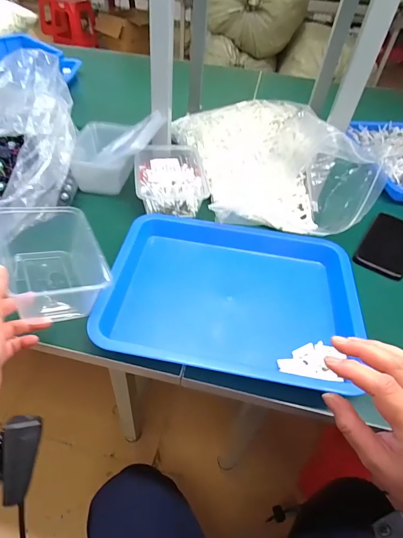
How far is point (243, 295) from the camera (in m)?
0.452
